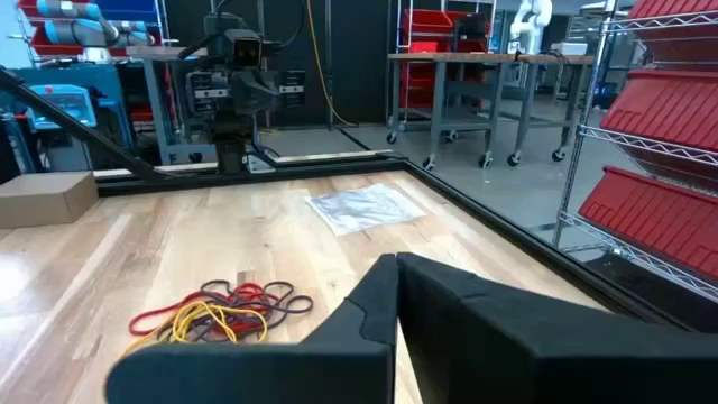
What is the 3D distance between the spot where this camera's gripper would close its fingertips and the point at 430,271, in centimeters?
2.1

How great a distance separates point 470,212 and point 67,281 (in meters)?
0.541

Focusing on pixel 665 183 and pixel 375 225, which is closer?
pixel 375 225

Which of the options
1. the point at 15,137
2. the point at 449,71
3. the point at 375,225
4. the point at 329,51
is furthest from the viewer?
the point at 329,51

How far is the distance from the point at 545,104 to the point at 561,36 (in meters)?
0.738

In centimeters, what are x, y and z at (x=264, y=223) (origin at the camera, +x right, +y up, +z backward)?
(-14.5, -2.9, -54.6)

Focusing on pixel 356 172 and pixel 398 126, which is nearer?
pixel 356 172

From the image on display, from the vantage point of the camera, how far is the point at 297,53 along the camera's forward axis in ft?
13.580

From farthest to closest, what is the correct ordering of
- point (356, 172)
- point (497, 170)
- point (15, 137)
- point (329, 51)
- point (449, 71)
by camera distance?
point (329, 51)
point (449, 71)
point (497, 170)
point (15, 137)
point (356, 172)

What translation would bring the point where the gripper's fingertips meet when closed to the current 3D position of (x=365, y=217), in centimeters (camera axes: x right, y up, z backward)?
(-0.3, -0.2, -46.5)

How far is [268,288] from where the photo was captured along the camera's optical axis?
0.394 m

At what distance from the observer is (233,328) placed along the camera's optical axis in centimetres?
32.9

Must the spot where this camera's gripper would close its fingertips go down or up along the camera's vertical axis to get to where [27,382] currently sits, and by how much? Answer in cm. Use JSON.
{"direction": "down", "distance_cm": 11.9}

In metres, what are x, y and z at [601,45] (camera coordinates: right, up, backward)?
(0.810, 0.534, -1.207)

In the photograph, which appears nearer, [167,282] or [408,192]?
[167,282]

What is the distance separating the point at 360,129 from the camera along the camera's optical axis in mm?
4504

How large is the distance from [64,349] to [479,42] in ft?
15.293

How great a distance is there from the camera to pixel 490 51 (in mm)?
4196

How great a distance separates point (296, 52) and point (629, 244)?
383.7 centimetres

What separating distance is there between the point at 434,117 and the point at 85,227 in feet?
9.960

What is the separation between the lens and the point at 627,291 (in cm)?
36.8

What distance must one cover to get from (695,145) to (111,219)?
1359mm

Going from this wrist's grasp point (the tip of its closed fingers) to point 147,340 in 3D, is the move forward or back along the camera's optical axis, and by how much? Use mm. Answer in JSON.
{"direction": "forward", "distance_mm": 210}

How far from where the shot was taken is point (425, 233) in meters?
0.523

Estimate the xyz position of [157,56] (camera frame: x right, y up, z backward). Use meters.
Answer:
(-1.264, 0.919, -2.241)

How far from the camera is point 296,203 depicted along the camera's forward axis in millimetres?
624

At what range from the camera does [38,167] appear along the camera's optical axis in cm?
222.6
